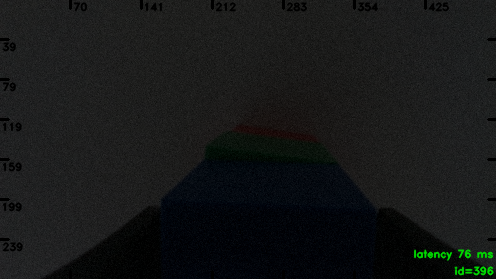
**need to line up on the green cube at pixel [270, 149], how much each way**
right: 0.004m, then up: 0.009m

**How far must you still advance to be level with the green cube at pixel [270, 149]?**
0.053m

